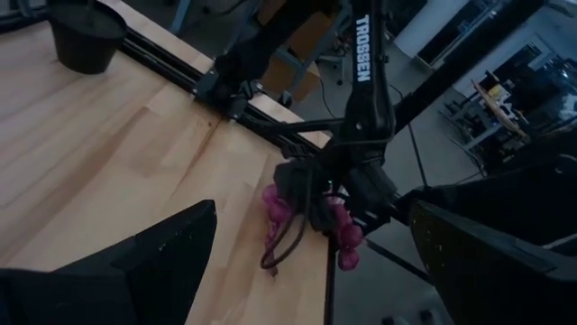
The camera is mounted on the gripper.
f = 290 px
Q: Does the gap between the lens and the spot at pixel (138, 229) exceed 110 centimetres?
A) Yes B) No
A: B) No
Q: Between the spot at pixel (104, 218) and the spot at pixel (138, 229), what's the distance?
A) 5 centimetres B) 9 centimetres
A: A) 5 centimetres
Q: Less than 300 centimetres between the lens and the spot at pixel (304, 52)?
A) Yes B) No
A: A) Yes
